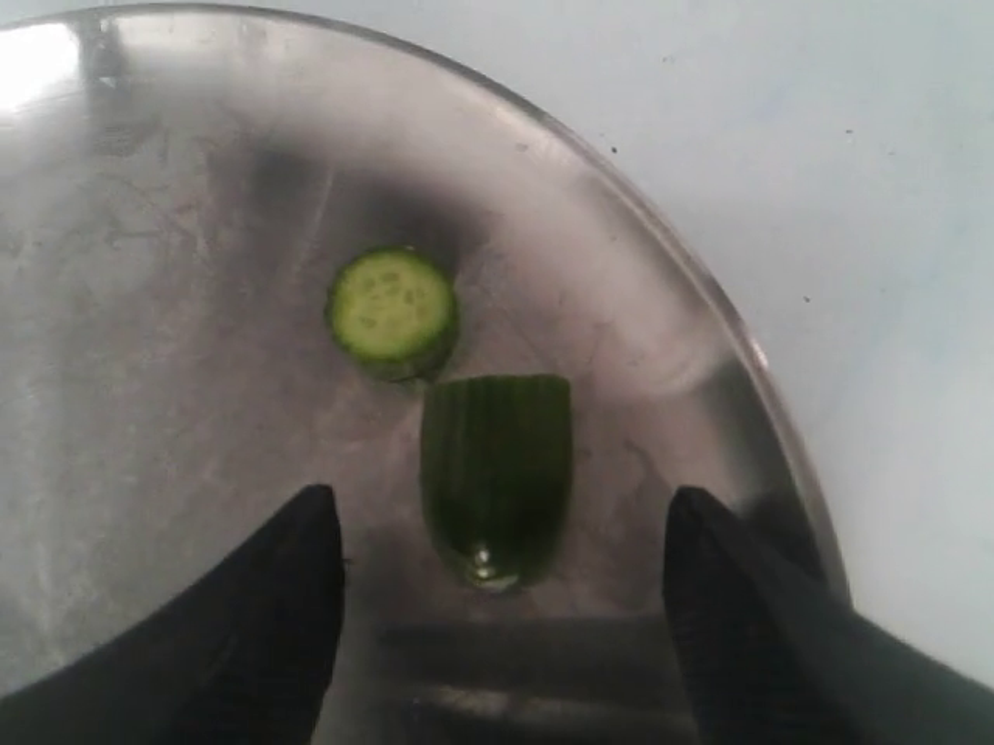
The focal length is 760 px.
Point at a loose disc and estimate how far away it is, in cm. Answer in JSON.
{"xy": [392, 309], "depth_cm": 13.5}
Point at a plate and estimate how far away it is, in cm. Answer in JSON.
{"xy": [157, 405], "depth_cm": 14.5}
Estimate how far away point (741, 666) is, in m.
0.088
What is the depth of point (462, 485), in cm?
11.8
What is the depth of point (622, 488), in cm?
13.2
